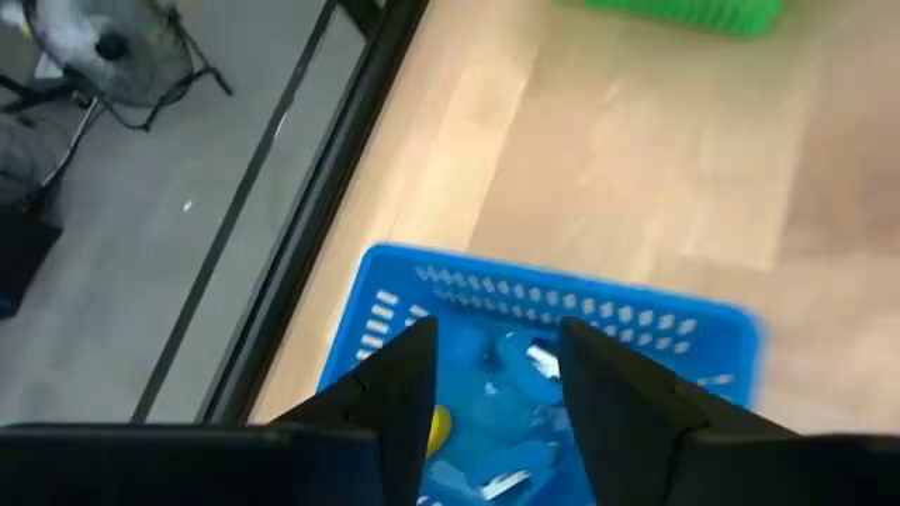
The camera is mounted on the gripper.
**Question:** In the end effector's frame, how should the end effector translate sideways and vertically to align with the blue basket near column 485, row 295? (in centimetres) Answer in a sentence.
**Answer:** Shift 0.4cm right and 3.1cm down.

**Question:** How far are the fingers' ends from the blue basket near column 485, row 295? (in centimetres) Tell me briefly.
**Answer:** roughly 9.7cm

